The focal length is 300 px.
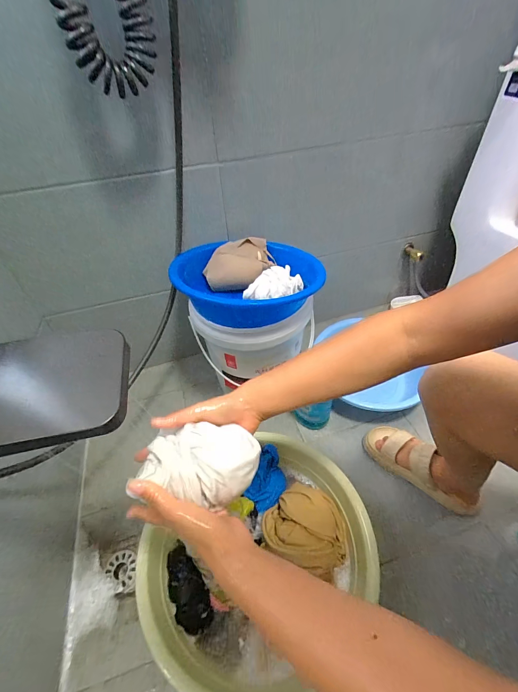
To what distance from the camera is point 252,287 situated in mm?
693

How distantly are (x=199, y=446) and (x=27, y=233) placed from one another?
25.08 inches

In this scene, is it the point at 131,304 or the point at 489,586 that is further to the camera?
the point at 131,304

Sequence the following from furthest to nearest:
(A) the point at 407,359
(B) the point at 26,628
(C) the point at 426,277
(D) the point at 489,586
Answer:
(C) the point at 426,277
(D) the point at 489,586
(B) the point at 26,628
(A) the point at 407,359

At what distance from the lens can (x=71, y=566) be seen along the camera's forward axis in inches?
25.29

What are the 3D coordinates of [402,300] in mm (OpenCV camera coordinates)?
(525, -168, 1103)

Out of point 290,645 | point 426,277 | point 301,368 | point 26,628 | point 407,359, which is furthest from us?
point 426,277

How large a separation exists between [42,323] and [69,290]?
4.21 inches

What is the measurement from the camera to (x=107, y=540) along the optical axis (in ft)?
2.19

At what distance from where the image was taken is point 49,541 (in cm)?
60.7

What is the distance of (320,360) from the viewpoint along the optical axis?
366 mm

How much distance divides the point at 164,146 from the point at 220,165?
0.12m

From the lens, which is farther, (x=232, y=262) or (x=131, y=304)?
(x=131, y=304)

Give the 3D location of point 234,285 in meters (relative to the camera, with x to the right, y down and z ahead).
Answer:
(-0.063, -0.154, 0.766)

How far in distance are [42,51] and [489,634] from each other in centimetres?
116.5

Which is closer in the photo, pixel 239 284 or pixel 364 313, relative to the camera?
pixel 239 284

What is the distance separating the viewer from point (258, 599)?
0.797 ft

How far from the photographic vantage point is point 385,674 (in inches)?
7.58

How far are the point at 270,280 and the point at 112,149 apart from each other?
0.39 metres

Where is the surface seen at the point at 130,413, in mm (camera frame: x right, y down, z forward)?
(-363, 191, 852)

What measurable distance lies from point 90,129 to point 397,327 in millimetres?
612

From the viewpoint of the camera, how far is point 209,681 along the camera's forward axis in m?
0.41

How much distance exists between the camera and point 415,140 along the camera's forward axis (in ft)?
2.53
